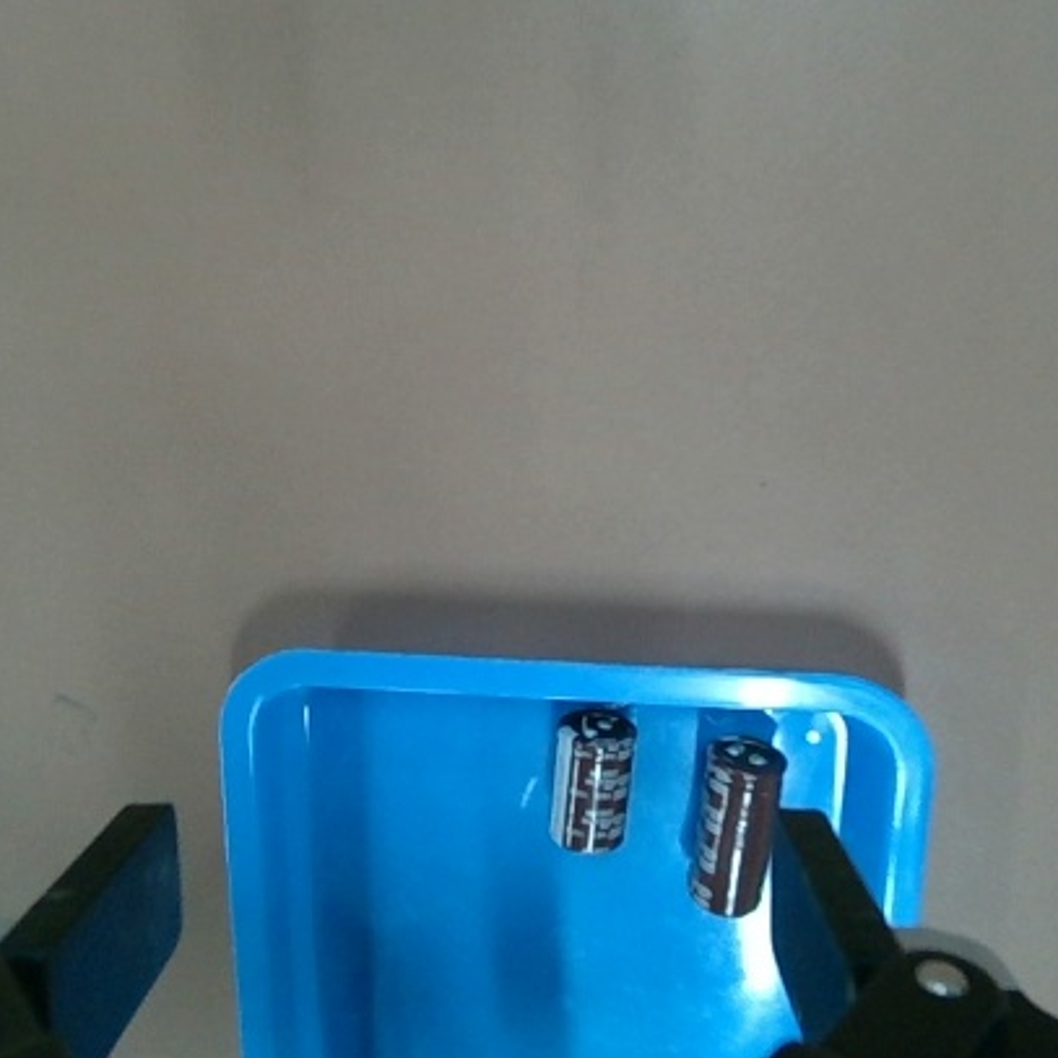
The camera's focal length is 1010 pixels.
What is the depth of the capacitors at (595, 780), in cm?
37.7
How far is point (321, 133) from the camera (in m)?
0.362
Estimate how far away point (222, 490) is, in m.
0.395
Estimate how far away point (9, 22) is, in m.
0.365
